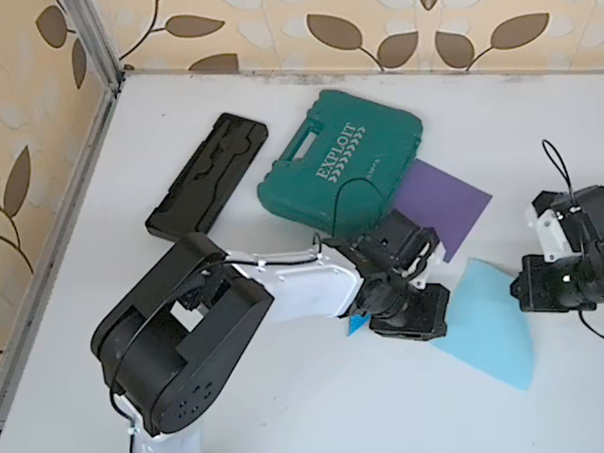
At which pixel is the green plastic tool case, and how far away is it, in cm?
(344, 169), 102.9 cm
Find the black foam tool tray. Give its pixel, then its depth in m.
(196, 201), 1.037 m
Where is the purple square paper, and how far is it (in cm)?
(432, 197), 109.5 cm
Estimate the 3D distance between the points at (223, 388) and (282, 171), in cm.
53.6
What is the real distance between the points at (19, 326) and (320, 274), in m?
0.600
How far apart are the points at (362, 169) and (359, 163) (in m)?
0.016
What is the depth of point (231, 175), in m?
1.073
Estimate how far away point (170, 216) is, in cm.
101.5
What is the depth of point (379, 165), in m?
1.039
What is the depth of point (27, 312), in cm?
98.9
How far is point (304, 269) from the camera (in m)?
0.608
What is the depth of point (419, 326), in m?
0.820
